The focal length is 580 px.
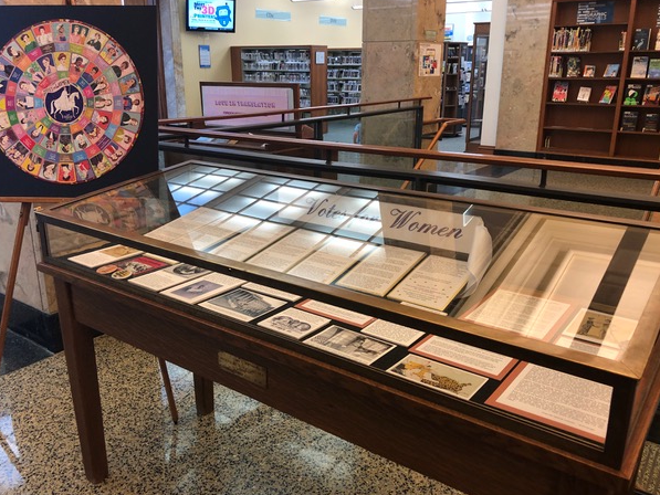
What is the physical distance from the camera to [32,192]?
2.18 meters

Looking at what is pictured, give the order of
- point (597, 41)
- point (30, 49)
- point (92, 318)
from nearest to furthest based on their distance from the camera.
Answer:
point (92, 318)
point (30, 49)
point (597, 41)

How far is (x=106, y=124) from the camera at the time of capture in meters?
2.24

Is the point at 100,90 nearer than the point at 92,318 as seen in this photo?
No

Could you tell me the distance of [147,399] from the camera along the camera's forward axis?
2.54 m

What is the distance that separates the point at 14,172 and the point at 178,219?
78 centimetres

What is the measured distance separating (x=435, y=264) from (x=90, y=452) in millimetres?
1390

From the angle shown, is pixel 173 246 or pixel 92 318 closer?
pixel 173 246

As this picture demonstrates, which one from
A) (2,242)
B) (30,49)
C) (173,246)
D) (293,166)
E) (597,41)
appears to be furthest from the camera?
(597,41)

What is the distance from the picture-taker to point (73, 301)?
5.93ft

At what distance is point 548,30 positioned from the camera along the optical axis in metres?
8.11

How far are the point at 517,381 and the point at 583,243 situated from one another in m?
0.38

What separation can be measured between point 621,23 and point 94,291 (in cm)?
814

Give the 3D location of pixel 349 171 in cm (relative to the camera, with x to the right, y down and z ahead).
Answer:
(8, -31, 239)

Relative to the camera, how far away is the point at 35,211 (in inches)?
72.6

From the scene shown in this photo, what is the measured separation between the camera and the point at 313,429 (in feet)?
7.65

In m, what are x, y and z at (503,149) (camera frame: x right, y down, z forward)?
(2.65, -1.49, 8.88)

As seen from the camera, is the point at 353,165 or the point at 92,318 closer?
the point at 92,318

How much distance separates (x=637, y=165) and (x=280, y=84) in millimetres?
5131

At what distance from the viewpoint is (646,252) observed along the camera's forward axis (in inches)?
48.6

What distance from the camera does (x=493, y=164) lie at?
7.02 feet

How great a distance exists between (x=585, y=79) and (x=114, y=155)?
7540 mm

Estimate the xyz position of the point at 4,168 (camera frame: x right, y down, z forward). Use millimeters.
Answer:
(-1217, -296, 2157)
